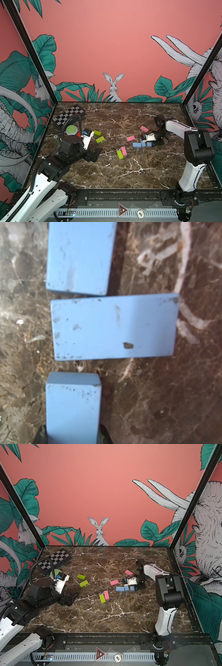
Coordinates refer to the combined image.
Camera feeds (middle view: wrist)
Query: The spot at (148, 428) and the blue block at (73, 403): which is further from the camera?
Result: It's the spot at (148, 428).
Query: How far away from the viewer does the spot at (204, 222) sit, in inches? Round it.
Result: Roughly 4 in.
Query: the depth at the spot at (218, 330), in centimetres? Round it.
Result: Maybe 11 cm.
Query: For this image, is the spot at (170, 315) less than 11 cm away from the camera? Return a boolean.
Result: true
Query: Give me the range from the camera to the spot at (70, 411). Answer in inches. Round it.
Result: Approximately 3 in.
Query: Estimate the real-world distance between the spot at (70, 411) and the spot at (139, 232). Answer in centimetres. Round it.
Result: ~9 cm
